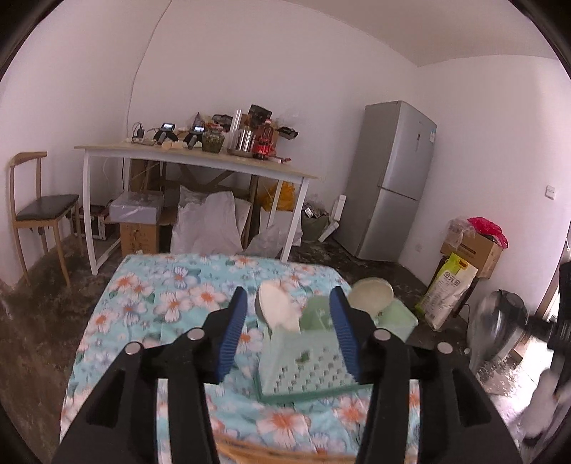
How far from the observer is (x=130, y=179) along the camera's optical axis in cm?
127.8

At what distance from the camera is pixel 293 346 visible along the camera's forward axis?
0.193 m

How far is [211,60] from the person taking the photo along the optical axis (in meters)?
1.546

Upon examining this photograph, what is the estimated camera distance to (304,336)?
0.189m

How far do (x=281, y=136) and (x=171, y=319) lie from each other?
6.791 feet

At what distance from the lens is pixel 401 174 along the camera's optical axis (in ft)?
5.954

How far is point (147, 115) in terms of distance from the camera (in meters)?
1.621

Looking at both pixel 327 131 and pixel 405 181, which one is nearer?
pixel 405 181

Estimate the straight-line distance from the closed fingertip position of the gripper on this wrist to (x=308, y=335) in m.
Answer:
0.083

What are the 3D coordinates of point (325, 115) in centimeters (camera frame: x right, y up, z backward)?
(41.8, 131.3, -201.9)

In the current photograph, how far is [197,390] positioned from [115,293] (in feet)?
1.320

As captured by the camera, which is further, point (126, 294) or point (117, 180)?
point (117, 180)

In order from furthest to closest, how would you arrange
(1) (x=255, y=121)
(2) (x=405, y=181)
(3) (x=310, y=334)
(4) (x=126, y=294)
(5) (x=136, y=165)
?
(2) (x=405, y=181), (1) (x=255, y=121), (5) (x=136, y=165), (4) (x=126, y=294), (3) (x=310, y=334)

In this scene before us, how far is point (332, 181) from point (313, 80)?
3.754ft

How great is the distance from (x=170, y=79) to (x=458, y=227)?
294.5 cm

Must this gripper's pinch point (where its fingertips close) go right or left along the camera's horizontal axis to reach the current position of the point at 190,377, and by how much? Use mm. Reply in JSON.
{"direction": "left", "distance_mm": 30}

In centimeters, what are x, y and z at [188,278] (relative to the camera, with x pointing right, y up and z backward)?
(-18.9, -7.4, -39.5)

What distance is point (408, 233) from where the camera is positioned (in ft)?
7.067

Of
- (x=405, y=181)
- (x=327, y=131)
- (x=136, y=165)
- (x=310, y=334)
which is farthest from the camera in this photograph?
(x=327, y=131)

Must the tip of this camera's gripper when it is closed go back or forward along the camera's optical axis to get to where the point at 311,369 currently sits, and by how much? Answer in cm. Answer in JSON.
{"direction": "forward", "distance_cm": 8.9}

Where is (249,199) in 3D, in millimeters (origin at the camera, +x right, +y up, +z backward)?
(-282, 324, -1689)

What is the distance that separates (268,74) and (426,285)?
8.831 feet

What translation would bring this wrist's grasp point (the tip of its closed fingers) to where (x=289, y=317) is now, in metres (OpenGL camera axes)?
(0.004, -0.036, -0.064)

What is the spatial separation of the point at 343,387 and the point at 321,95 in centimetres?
241.9

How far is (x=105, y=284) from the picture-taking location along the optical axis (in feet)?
2.945

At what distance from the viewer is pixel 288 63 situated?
1.716 meters

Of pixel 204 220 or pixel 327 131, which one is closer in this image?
pixel 204 220
